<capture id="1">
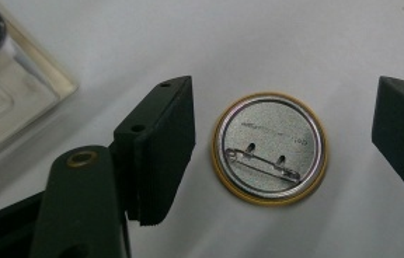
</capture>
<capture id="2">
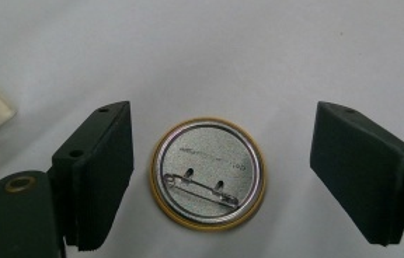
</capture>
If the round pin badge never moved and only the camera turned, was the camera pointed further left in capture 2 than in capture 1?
No

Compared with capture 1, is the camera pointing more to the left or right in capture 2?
Right

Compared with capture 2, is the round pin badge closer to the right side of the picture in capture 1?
Yes

